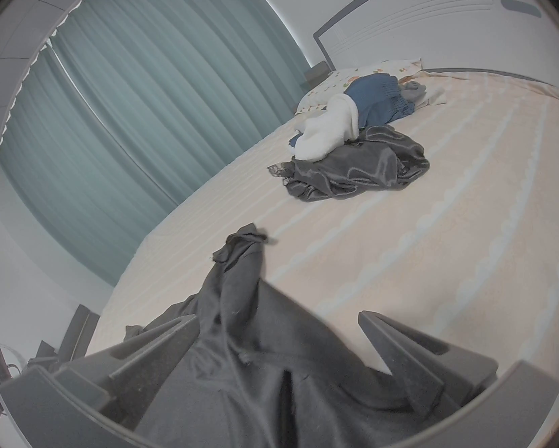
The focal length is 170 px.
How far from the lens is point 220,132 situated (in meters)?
1.31

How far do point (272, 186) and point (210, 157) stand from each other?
3.956 ft

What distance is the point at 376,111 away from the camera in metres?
0.32

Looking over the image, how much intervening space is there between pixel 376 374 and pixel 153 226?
1956mm

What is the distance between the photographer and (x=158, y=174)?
1311 millimetres

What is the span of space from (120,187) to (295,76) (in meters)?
1.87

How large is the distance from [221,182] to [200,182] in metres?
0.78

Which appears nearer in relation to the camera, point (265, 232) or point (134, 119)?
point (265, 232)

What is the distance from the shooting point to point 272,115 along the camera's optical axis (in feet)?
4.42

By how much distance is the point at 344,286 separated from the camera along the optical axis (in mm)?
164

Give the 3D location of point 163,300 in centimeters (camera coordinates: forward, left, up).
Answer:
(34.0, 27.4, -18.0)

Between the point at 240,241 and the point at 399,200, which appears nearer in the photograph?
the point at 399,200

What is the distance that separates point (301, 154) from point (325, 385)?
0.33 m

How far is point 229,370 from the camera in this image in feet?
0.49

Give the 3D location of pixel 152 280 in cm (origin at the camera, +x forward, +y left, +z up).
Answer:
(47.0, 41.1, -18.0)

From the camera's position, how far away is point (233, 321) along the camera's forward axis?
18.4cm

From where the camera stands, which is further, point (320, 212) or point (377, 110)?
point (377, 110)

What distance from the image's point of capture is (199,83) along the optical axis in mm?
1067

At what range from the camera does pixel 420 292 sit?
118 mm

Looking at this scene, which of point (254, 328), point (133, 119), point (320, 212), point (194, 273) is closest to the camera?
point (254, 328)

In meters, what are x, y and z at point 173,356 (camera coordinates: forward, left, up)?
(0.058, 0.047, -0.059)

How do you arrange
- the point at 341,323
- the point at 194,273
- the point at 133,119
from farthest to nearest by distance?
the point at 133,119 > the point at 194,273 > the point at 341,323

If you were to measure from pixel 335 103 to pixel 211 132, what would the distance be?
50.98 inches
